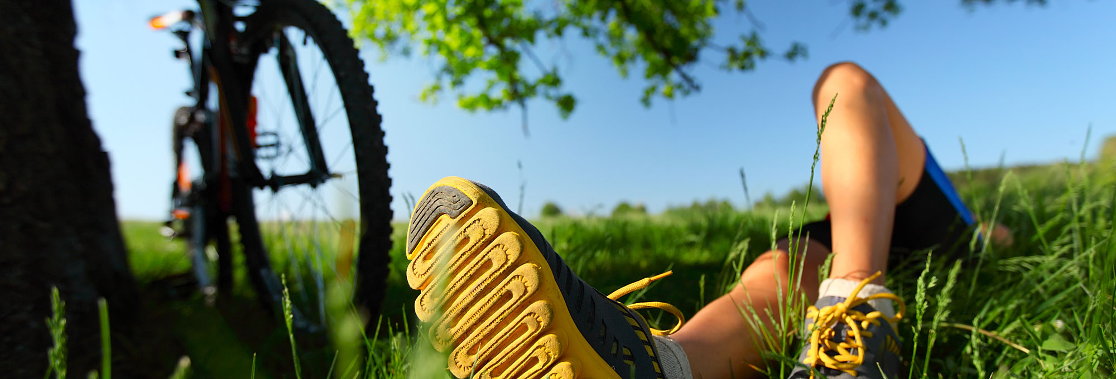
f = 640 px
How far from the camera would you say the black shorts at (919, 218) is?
1172 millimeters.
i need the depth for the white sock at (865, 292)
883 millimeters.
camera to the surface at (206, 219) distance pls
1587 millimeters.
